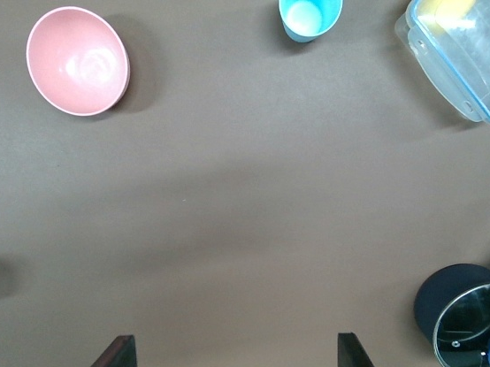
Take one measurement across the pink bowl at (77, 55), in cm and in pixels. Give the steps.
True span ≈ 13.0 cm
Opposite edges: (34, 82), (119, 40)
Apparent span = √((119 − 34)² + (82 − 40)²) = 95 px
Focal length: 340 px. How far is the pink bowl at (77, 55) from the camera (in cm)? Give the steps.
Depth = focal length × true span / apparent span = 340 × 13.0 / 95 = 46.5 cm
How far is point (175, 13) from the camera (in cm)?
48.3
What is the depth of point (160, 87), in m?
0.509
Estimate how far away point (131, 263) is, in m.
0.584
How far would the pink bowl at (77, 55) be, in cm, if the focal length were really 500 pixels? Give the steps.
Depth = focal length × true span / apparent span = 500 × 13.0 / 95 = 68.4 cm
